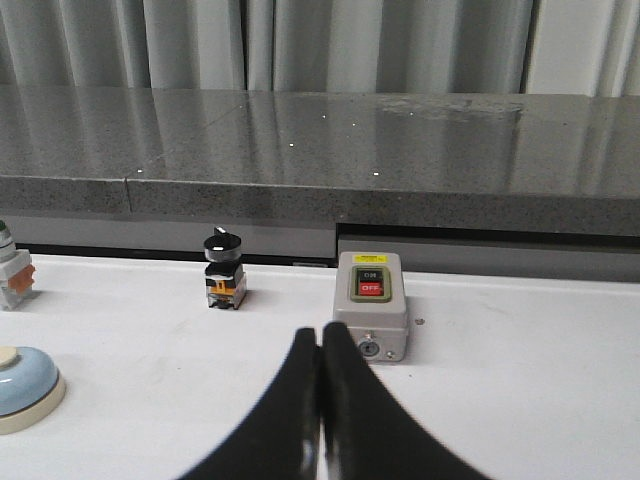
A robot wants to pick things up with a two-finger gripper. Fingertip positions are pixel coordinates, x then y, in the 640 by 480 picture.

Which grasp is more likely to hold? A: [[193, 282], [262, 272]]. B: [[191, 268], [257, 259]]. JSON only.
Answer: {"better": "B", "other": "misses"}

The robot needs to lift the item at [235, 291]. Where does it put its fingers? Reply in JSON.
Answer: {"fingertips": [[194, 261], [253, 260]]}

